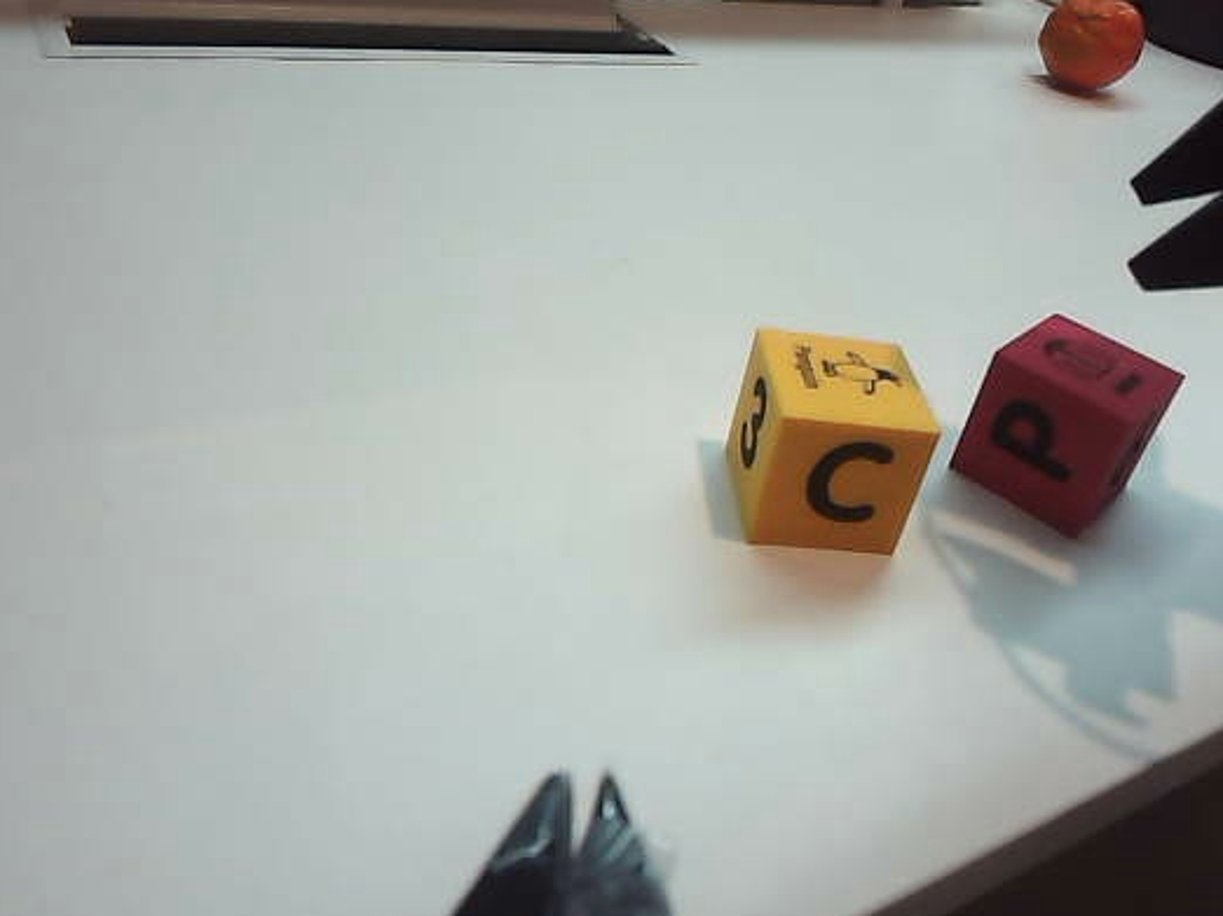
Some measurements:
the yellow cube distance from viewpoint = 12.4 in.
the red-pink block width estimate = 2.2 in.
